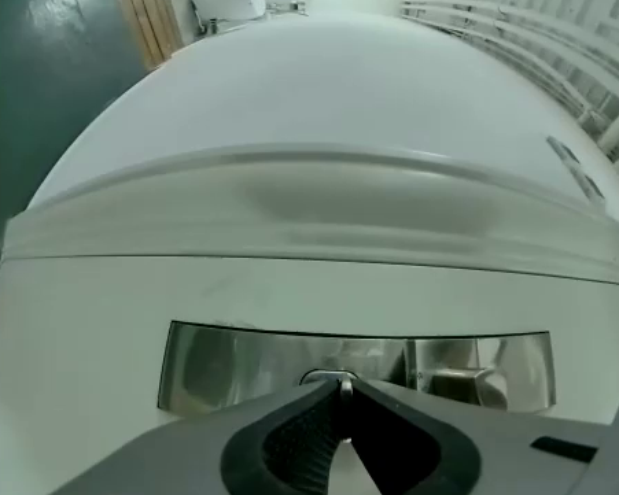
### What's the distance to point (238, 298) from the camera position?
147 mm

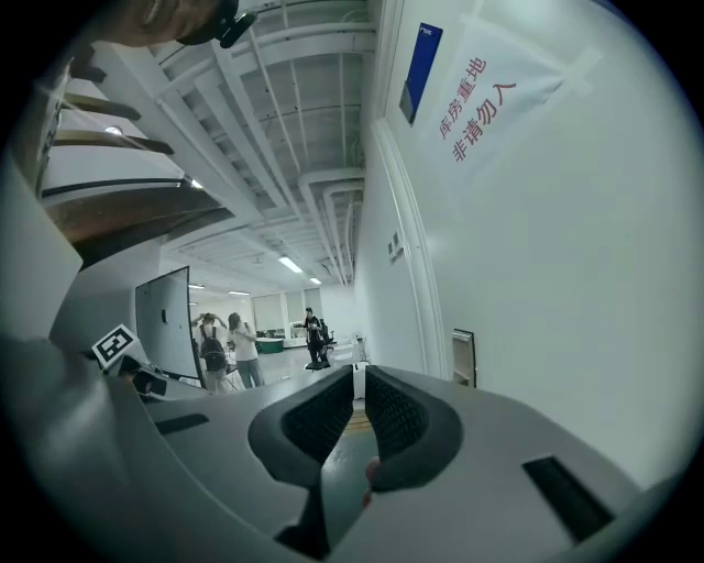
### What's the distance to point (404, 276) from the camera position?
682 mm

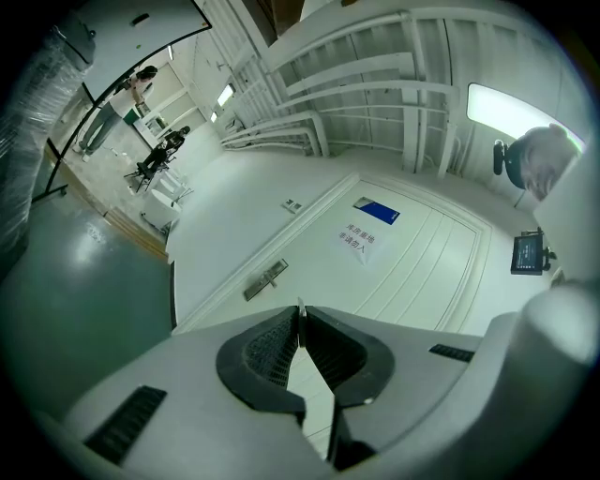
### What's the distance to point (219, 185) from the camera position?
2291 mm

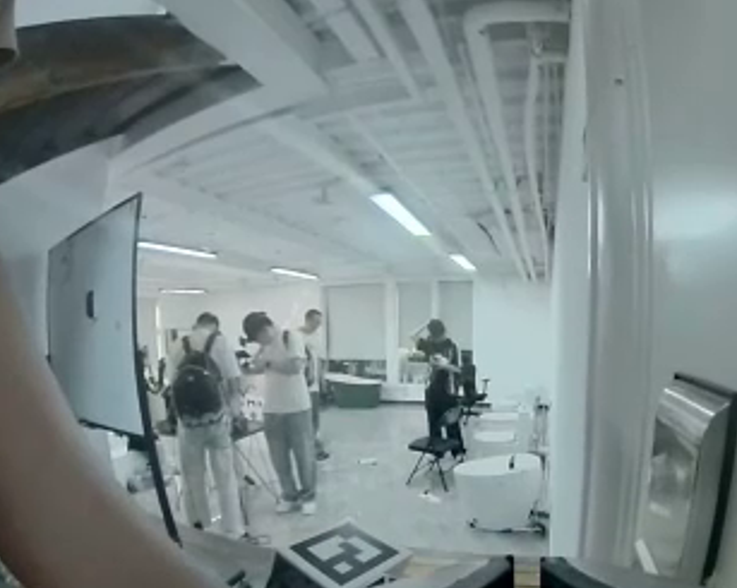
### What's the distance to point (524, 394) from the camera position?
3704 mm

